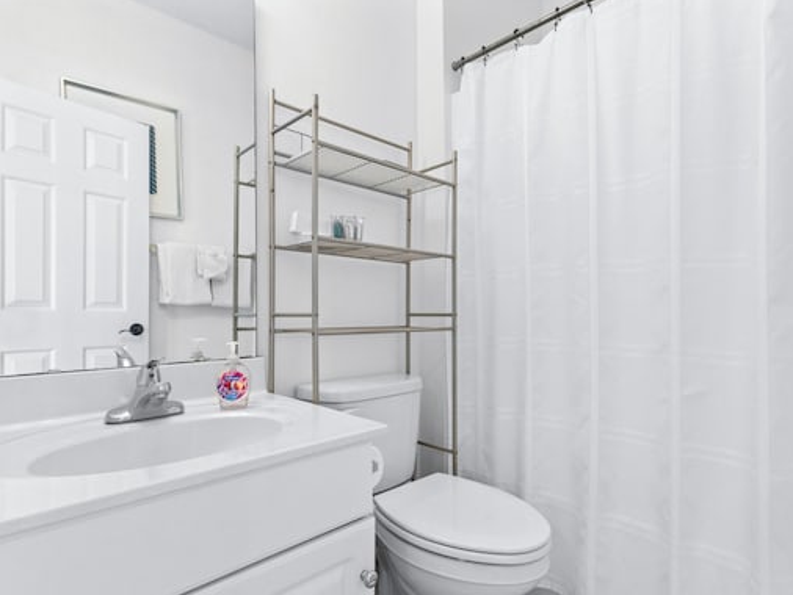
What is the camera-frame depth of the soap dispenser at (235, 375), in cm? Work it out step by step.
Edge pixels: (233, 340), (233, 408)
Physical size parallel to the image plane ≈ 16.4 cm
Apparent size = 408 - 340 = 68 px
Focal length ≈ 460 px
Distance = focal length · physical size / apparent size = 460 · 16.4 / 68 = 110.9 cm
